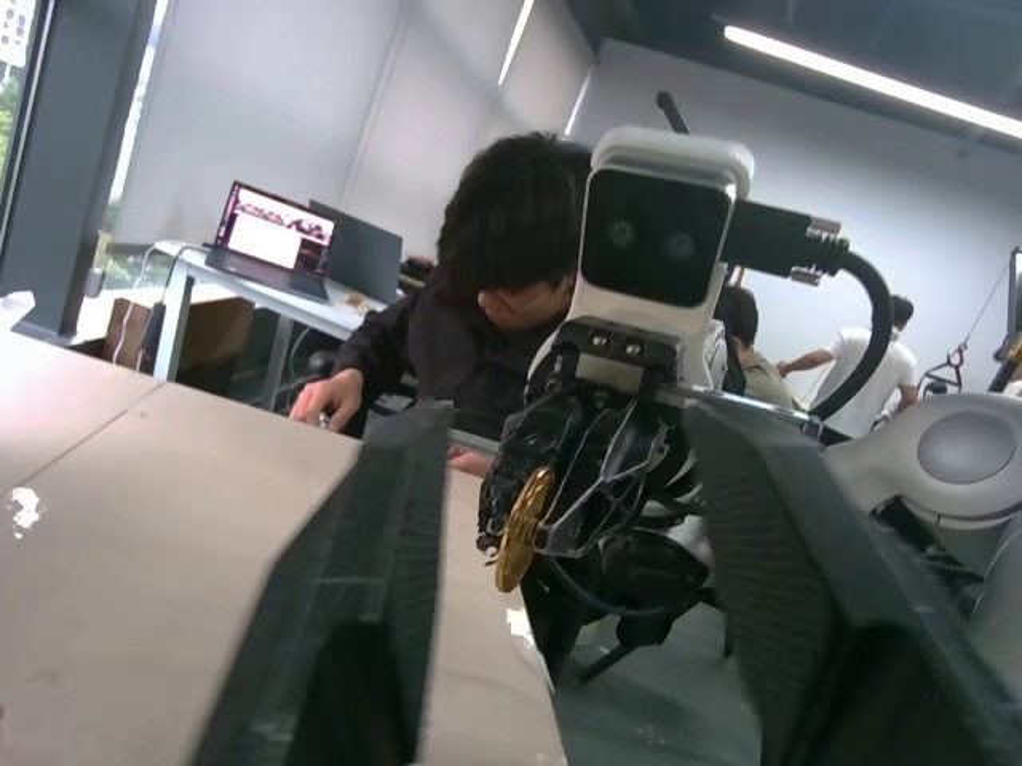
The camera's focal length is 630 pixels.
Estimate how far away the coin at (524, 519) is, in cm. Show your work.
True size ≈ 2.8 cm
Edge pixels: (504, 590), (540, 466)
Apparent size = √((540 − 504)² + (590 − 466)²) = 129 px
Depth = focal length × true size / apparent size = 630 × 2.8 / 129 = 13.7 cm
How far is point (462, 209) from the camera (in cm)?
83.3
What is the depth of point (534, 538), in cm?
13.7
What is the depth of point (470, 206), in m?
0.829
